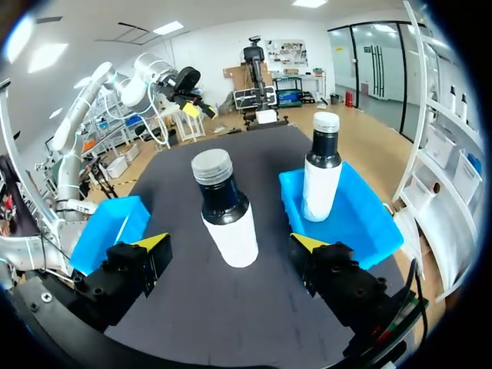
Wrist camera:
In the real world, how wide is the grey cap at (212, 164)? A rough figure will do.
4 centimetres

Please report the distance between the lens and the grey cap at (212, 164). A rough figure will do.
15 centimetres

